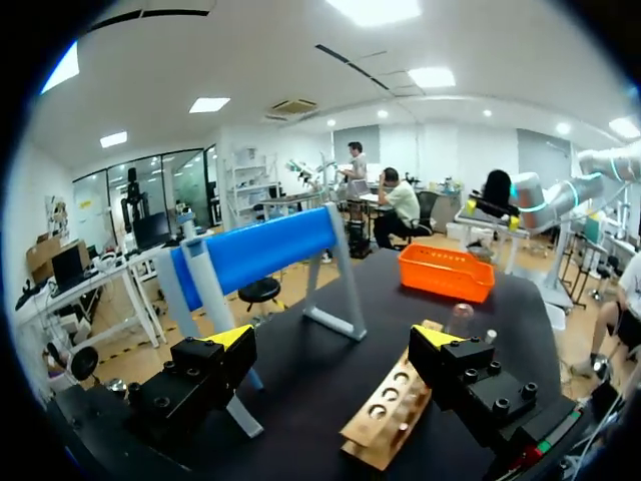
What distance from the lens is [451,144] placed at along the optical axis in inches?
159.65

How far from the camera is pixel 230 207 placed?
4313mm

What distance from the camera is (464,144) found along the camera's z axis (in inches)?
151.92

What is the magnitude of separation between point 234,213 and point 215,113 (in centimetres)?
222.4

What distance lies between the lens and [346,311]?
0.516 meters

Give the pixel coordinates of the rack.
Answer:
(385, 417)

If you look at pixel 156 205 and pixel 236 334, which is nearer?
pixel 236 334

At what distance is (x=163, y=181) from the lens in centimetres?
385.9

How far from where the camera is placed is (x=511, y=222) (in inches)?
11.71

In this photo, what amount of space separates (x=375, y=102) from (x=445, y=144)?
82.29 inches

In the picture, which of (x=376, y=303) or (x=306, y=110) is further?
(x=306, y=110)

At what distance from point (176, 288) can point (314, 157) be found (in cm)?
630.1

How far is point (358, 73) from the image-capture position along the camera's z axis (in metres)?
2.250

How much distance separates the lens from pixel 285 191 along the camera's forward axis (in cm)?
530.2

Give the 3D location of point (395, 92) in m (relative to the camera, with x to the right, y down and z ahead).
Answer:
(1.143, -2.829, 2.903)

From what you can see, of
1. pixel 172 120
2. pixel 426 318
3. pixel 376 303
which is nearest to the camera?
pixel 426 318

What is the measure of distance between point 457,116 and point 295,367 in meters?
5.341

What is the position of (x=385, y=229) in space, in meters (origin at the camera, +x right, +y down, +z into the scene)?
(0.714, -0.277, 2.749)
